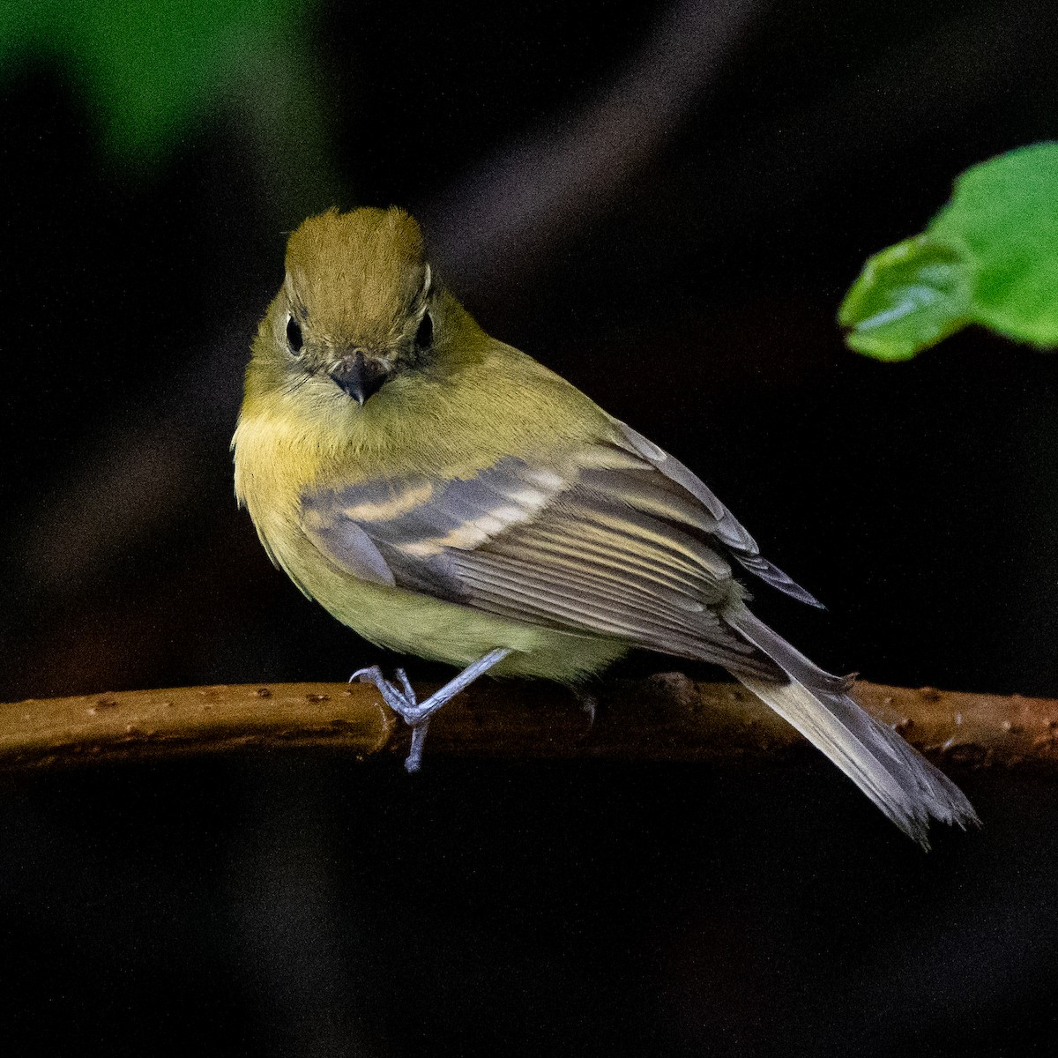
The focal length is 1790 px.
I'm about to grab the bird. How wide is it?
(A) 9.8 inches (B) 2.1 inches (C) 4.5 inches
=> (B) 2.1 inches
I want to know how far the bird is from the camera.
(A) 10.4 inches (B) 18.6 inches
=> (A) 10.4 inches
